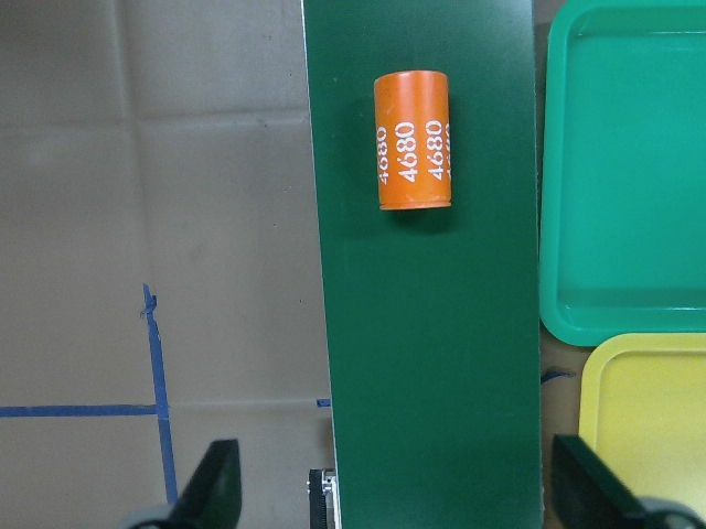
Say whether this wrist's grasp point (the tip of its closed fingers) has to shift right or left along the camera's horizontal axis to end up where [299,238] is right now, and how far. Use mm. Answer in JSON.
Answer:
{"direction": "left", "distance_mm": 61}

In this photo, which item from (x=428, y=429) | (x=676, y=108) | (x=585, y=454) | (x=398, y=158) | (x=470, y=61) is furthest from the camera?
(x=676, y=108)

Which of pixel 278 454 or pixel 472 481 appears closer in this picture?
pixel 472 481

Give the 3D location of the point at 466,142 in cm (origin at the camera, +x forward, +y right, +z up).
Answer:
(33.8, 7.1, 7.9)

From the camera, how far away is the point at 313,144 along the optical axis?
34.1cm

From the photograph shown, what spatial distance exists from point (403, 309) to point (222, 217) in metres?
0.17

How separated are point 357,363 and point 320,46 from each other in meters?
0.22

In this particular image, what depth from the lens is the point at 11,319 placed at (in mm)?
445

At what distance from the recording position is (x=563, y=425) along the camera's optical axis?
1.433 feet

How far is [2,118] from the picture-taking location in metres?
0.42

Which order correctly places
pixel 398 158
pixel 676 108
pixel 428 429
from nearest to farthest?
pixel 398 158
pixel 428 429
pixel 676 108

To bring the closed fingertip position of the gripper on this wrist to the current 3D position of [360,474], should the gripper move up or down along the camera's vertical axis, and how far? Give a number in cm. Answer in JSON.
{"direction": "down", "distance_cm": 9.7}

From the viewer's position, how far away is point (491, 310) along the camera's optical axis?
35.4 centimetres

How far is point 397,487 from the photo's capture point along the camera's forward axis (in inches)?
14.74

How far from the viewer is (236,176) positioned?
16.49 inches

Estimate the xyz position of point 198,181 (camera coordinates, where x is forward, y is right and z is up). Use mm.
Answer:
(421, -133, 66)

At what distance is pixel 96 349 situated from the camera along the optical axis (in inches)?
17.53

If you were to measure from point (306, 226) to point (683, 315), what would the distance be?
1.029 feet

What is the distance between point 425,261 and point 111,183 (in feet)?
0.89

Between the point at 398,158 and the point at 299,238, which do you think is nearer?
the point at 398,158

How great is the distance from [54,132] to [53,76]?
0.148 ft

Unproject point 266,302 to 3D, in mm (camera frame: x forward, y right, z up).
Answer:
(432, -79, -35)

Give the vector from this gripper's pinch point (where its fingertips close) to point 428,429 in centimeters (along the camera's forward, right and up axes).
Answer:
(20.8, 3.9, -6.1)

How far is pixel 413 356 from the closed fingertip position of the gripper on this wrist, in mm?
203

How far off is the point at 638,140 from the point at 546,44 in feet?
0.34

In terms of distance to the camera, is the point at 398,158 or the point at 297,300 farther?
the point at 297,300

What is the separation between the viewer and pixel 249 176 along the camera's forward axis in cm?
41.8
